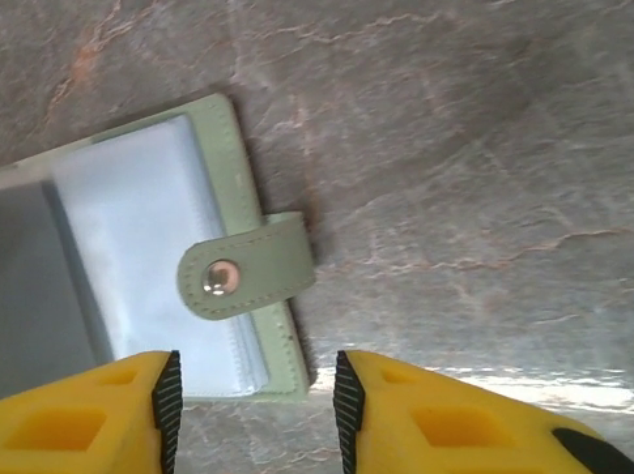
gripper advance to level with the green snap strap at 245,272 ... 0.046 meters.
